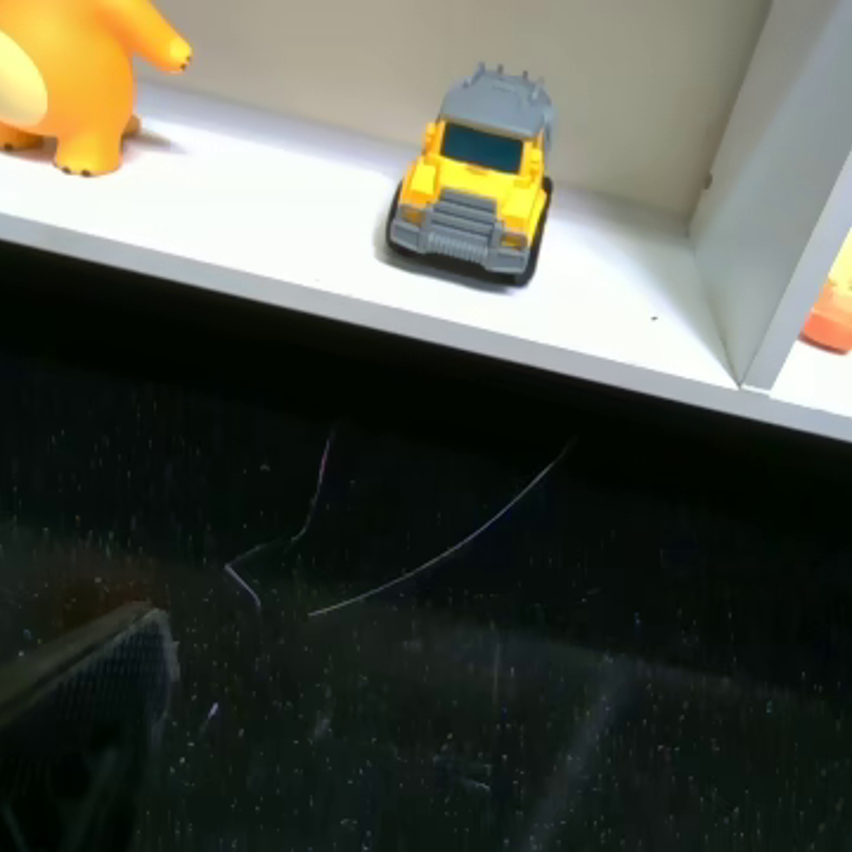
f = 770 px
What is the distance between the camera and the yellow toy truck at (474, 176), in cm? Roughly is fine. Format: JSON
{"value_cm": 30}
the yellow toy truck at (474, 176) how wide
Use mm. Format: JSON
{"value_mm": 54}
